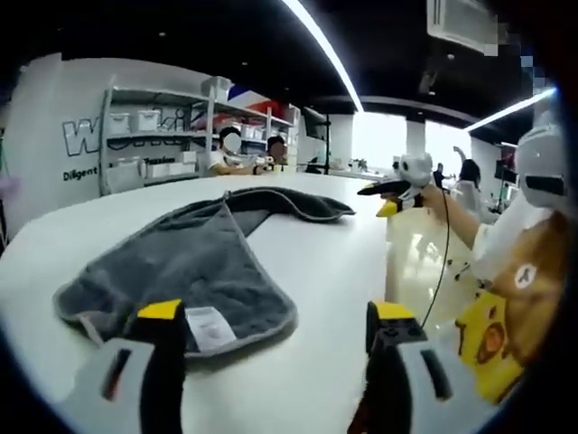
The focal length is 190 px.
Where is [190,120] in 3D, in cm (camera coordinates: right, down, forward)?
(-154.1, -159.2, 260.4)

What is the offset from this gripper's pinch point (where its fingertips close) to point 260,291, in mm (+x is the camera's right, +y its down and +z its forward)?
(-20, 27, 61)

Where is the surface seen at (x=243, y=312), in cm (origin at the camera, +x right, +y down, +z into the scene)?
(-3.5, 8.7, 15.4)

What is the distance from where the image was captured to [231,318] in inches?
5.62

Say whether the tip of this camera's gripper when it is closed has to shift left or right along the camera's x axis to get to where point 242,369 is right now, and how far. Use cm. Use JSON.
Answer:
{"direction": "left", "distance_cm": 2.7}

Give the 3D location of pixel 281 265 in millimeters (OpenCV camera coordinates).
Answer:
(-2, 67, 254)

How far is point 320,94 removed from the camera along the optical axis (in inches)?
176.92

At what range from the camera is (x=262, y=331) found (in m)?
0.13

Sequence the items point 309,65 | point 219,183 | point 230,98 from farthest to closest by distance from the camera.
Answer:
point 230,98
point 309,65
point 219,183

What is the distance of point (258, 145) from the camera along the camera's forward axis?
3.87 metres

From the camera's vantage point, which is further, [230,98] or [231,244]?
[230,98]

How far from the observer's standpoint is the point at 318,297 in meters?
0.19

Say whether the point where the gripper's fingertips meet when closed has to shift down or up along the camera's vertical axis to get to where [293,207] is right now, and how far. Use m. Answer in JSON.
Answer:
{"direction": "up", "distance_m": 0.071}

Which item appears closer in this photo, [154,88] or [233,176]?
[233,176]

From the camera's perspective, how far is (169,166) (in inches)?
80.35

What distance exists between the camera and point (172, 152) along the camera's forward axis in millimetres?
2529

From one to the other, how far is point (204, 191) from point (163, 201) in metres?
0.22

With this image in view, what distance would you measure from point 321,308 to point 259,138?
375.7cm

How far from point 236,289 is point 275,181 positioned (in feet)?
3.22

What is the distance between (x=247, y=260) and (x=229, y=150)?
178.3 cm

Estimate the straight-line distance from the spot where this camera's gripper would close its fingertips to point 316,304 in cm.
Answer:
7.9

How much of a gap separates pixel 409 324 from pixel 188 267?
0.682ft

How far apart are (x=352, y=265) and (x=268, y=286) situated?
0.13 meters

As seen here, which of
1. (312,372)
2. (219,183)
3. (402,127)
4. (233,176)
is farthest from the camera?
(402,127)

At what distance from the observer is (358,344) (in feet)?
0.41

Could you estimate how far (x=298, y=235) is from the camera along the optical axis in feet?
1.17

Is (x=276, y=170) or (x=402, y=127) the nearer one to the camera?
(x=276, y=170)
